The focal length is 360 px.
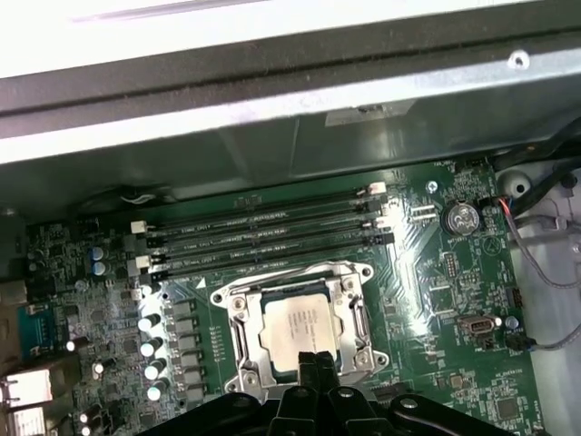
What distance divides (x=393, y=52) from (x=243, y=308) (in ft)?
0.564

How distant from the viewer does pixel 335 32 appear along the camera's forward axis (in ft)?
0.263

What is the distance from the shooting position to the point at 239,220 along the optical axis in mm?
226

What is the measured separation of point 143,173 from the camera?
0.542 feet

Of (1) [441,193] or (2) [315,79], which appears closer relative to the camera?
(2) [315,79]

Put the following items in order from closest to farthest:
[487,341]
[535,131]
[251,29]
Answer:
[251,29] → [535,131] → [487,341]

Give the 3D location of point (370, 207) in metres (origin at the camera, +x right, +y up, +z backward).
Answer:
(0.049, 0.009, -0.218)

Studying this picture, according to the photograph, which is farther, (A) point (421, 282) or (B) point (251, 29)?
(A) point (421, 282)

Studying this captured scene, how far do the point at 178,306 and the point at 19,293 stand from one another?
8.5 cm

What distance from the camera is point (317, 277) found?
0.224m

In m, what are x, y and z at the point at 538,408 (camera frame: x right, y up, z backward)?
(0.159, -0.118, -0.227)

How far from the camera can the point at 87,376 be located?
21.8cm

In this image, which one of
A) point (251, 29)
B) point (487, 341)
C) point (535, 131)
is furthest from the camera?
point (487, 341)

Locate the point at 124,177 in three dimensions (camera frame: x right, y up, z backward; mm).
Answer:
(-76, 21, -165)

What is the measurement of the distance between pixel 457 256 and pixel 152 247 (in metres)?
0.191

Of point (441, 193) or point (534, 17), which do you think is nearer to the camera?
point (534, 17)

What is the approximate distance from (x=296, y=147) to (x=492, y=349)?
0.185m

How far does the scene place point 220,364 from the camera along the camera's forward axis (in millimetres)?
221

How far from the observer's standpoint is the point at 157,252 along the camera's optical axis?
0.720 ft

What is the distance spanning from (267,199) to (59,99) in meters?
0.155

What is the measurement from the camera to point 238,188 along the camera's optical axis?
22.1 centimetres

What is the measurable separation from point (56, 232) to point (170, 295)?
0.268ft

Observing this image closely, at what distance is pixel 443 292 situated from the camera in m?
0.229
